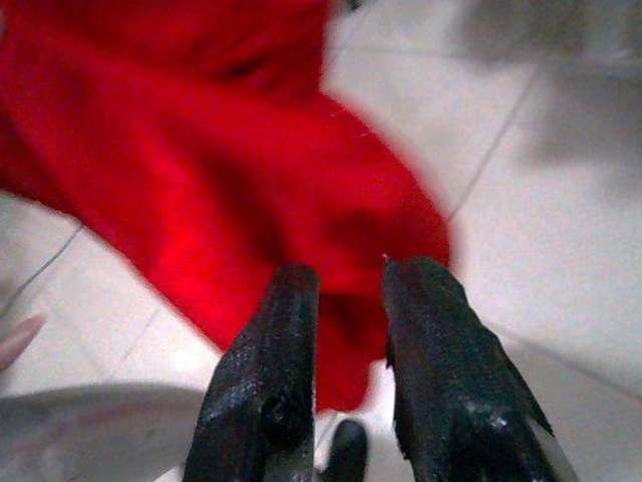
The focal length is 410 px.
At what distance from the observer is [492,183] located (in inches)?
30.42

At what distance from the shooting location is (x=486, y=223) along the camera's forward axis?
743 mm

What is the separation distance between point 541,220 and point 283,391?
0.752 m

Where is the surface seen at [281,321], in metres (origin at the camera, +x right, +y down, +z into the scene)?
(-0.007, 0.015, 0.072)

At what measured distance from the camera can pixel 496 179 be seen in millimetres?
774

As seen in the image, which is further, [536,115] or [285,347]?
[536,115]

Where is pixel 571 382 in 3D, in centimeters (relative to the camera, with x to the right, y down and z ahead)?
(36.0, 20.9, 57.8)

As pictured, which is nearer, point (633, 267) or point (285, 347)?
point (285, 347)

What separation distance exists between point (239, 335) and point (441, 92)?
0.933m

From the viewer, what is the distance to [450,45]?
0.935 meters

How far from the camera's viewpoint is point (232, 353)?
0.228 ft

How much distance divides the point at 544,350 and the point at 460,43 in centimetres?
69.2

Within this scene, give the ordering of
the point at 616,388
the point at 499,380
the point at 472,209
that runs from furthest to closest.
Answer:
1. the point at 472,209
2. the point at 616,388
3. the point at 499,380

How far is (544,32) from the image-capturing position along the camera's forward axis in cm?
85.6

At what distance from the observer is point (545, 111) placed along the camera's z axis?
31.37 inches

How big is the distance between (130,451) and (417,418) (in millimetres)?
299

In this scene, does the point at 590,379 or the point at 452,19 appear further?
the point at 452,19

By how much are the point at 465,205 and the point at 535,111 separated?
9.50 inches

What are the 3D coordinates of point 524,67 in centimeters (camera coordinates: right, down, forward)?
(42.7, -35.4, 84.4)

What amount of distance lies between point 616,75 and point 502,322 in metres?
0.551

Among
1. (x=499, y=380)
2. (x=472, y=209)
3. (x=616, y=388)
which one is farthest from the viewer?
(x=472, y=209)

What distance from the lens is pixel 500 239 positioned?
0.717m

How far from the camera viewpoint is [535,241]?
68.7cm
